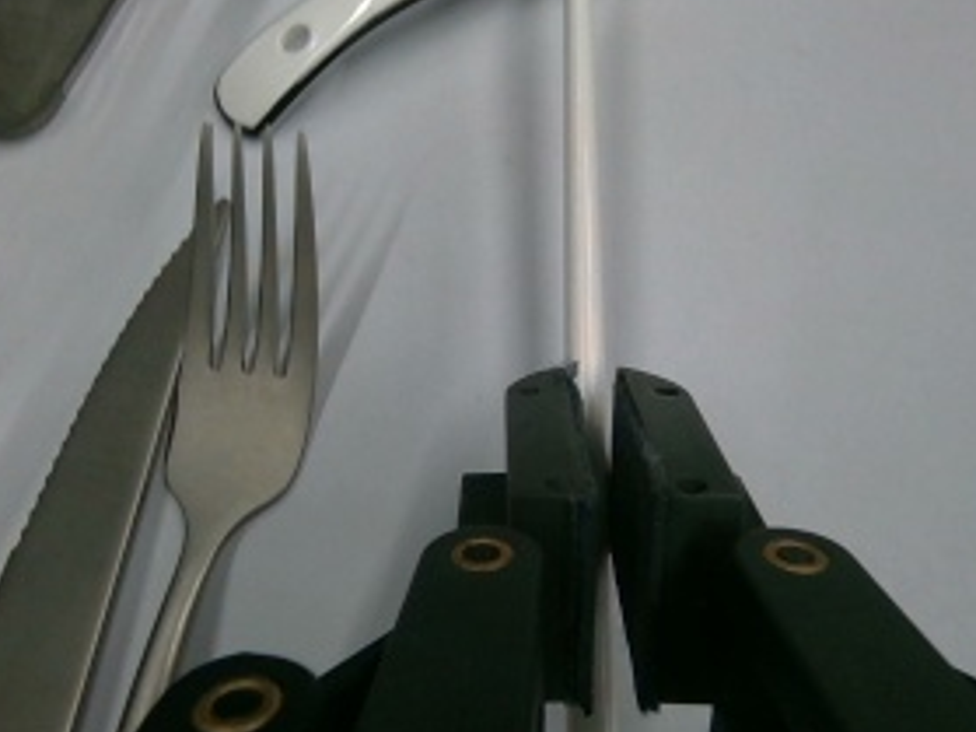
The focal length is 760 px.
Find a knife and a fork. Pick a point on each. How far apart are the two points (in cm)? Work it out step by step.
Knife: at (26, 674), depth ≈ 11.3 cm
Fork: at (243, 394), depth ≈ 13.2 cm
Offset across the image ≈ 4.9 cm
Depth offset = 13.2 - 11.3 = 1.9 cm
Straight-line distance = √(offset across the image² + depth offset²) = √(4.9² + 1.9²) = 5.3 cm
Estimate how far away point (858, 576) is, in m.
0.067
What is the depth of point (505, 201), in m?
0.149
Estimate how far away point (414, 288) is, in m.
0.141
